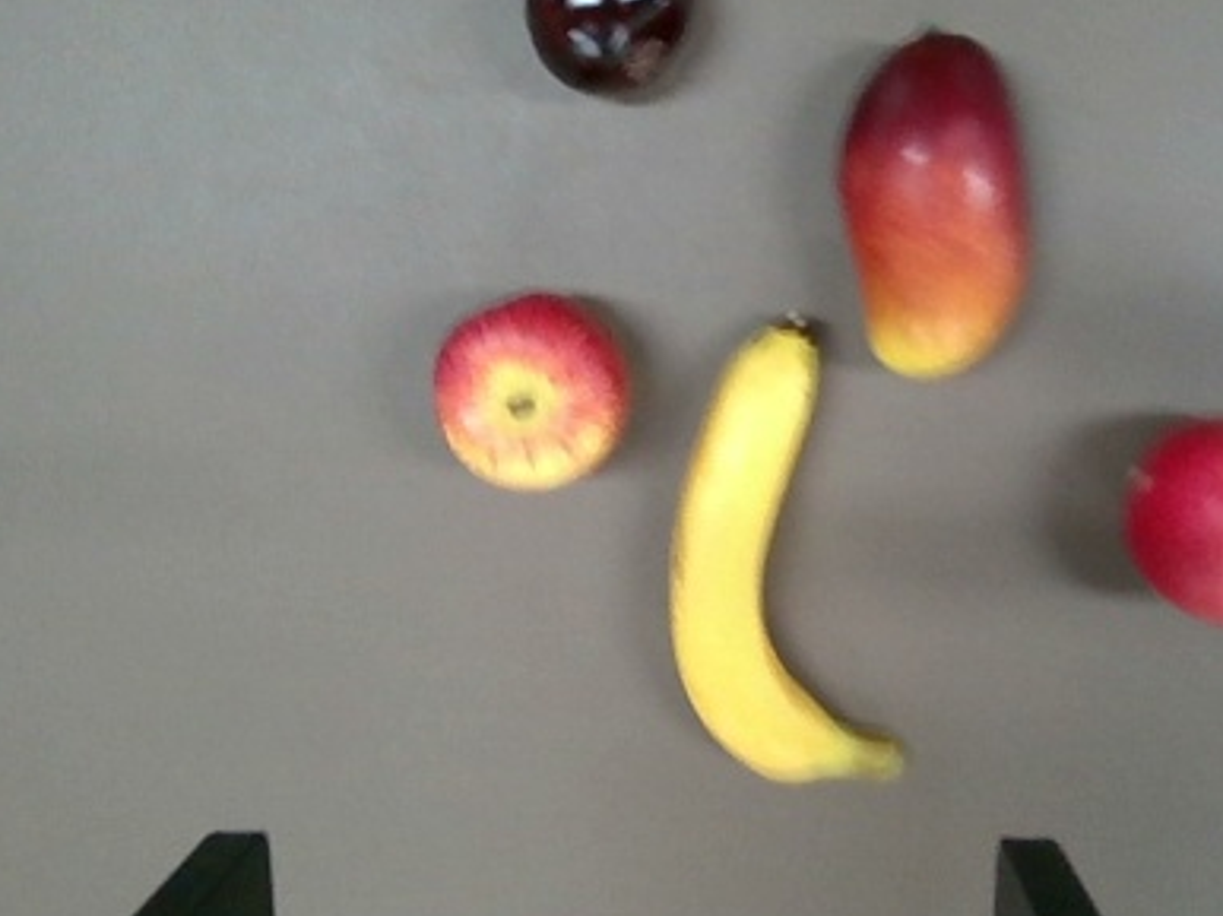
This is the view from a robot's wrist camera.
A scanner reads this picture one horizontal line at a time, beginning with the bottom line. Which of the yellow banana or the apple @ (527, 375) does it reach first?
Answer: The yellow banana
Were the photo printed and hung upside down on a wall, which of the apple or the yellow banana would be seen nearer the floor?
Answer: The apple
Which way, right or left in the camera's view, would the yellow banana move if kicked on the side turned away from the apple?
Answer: Left
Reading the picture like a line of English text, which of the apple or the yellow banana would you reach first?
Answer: The apple
